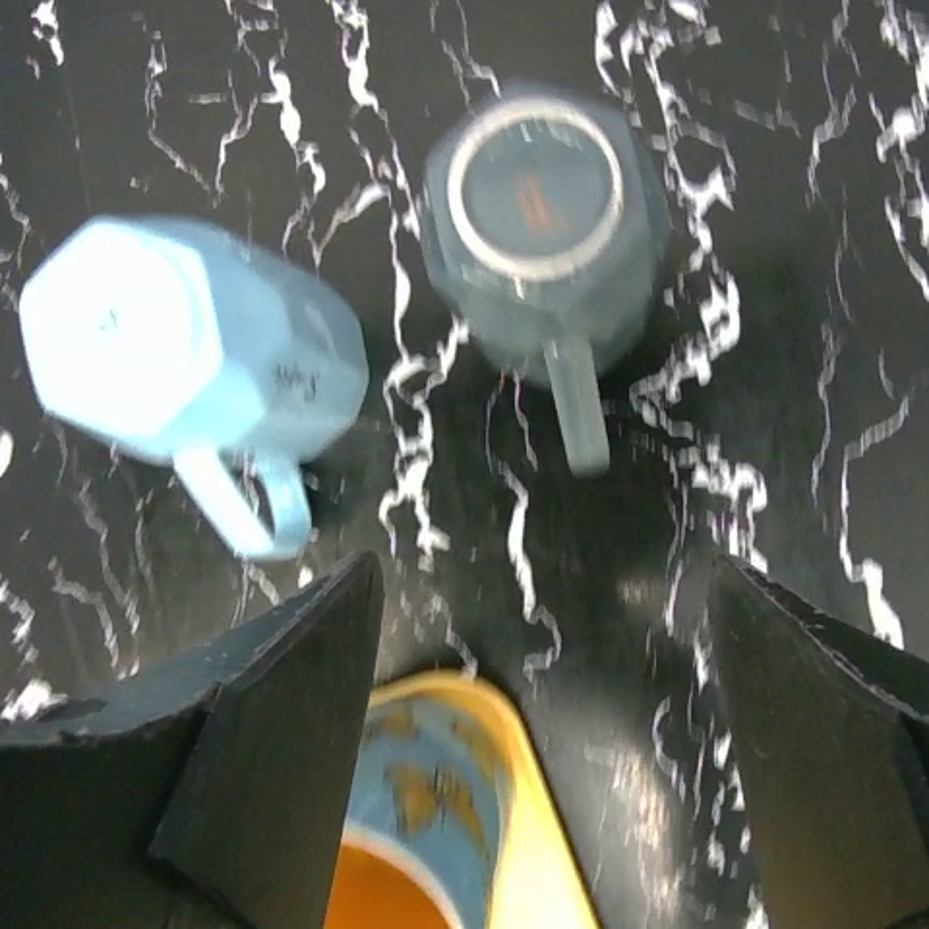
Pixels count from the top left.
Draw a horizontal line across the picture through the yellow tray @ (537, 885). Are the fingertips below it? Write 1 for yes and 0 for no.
0.
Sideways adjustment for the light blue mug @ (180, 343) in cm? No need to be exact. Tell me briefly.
Roughly 10cm to the left for the light blue mug @ (180, 343).
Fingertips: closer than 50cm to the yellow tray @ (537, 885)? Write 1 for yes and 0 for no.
1
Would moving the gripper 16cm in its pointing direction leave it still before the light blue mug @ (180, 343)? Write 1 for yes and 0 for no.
0
